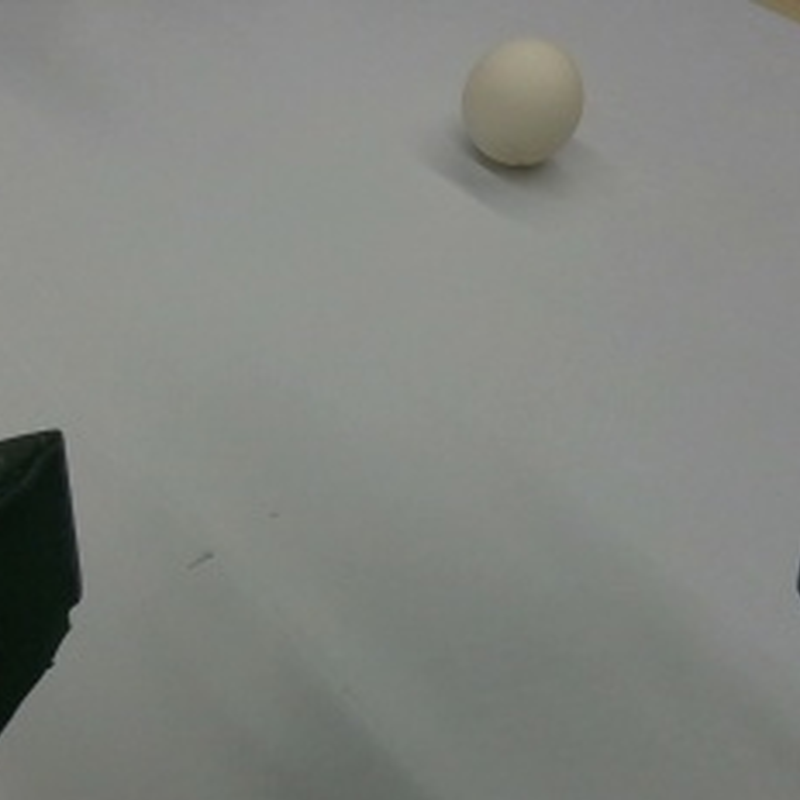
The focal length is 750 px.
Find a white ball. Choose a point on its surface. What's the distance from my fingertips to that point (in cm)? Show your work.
Where the fingertips would meet: pixel (433, 456), depth ≈ 11.2 cm
White ball: pixel (525, 87), depth ≈ 23.7 cm
Ahead = object depth - fingertip depth = 23.7 - 11.2 = 12.5 cm
Right of the fingertips ≈ 3.9 cm
Down from the fingertips ≈ -10.9 cm
Straight-line distance = √(ahead² + right² + down²) = √(12.5² + 3.9² + (-10.9)²) = 17.0 cm
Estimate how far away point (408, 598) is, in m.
0.168
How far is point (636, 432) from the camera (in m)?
0.203
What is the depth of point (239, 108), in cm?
26.4
